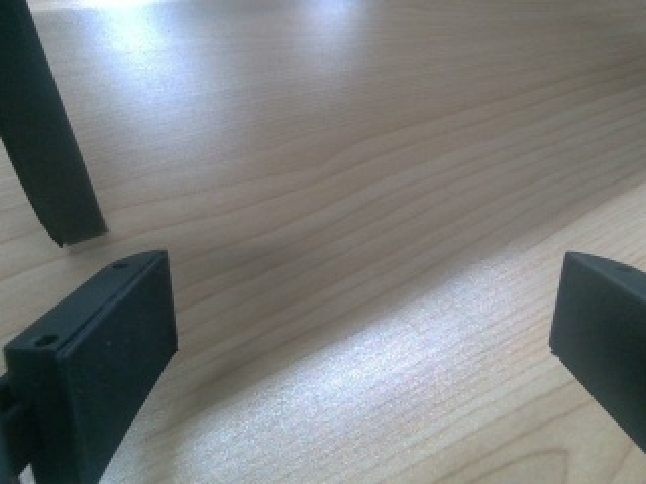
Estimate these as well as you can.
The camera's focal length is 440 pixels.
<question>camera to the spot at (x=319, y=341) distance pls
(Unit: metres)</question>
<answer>Maybe 0.13 m.</answer>
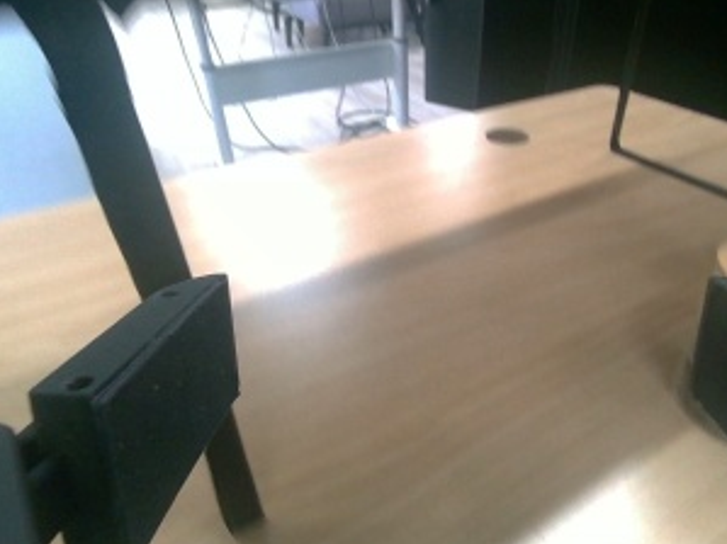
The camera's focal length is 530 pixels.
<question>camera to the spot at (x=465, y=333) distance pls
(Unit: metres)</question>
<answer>Maybe 0.32 m.</answer>
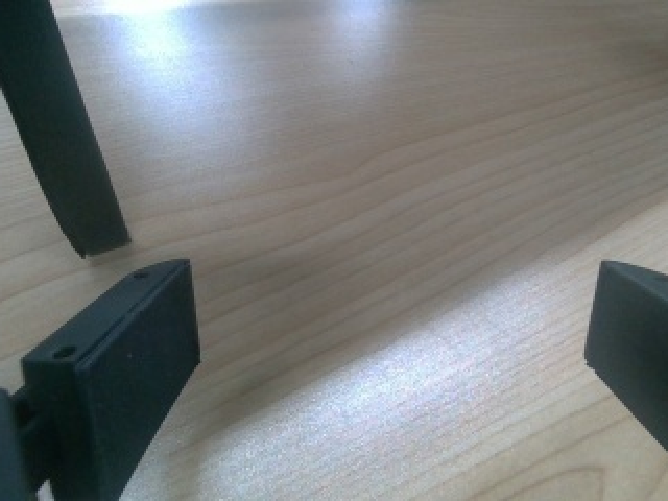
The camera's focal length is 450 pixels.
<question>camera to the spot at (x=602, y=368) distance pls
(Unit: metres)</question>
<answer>Maybe 0.09 m.</answer>
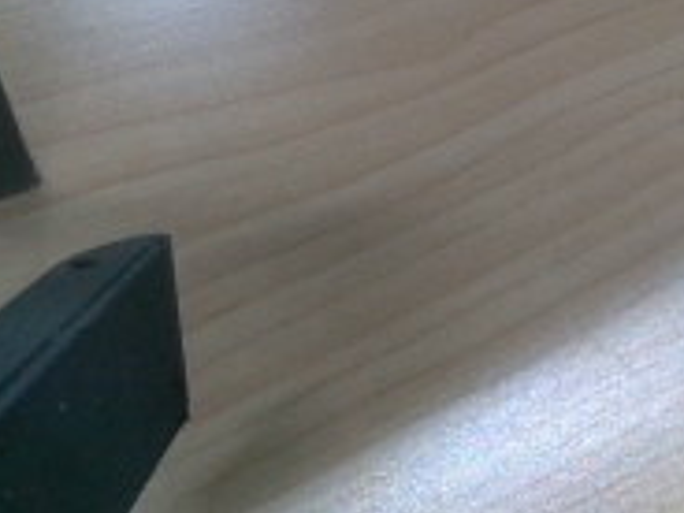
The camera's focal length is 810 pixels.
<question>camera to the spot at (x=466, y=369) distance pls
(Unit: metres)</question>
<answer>Maybe 0.12 m.</answer>
